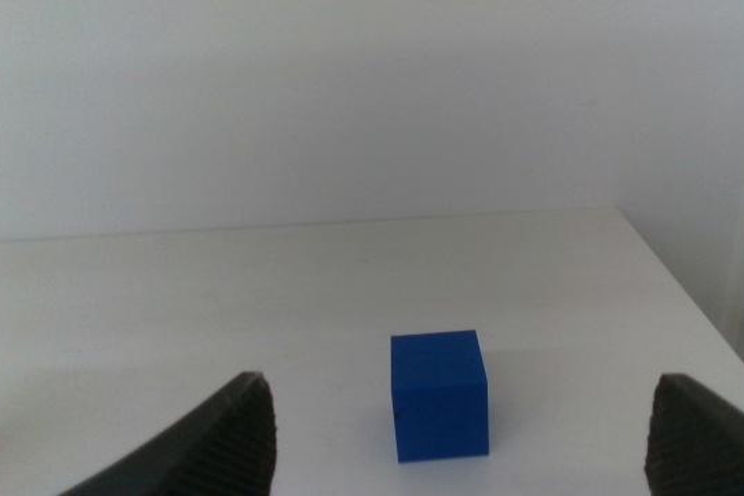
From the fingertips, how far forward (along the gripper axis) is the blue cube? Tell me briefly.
The blue cube is 18.0 cm ahead.

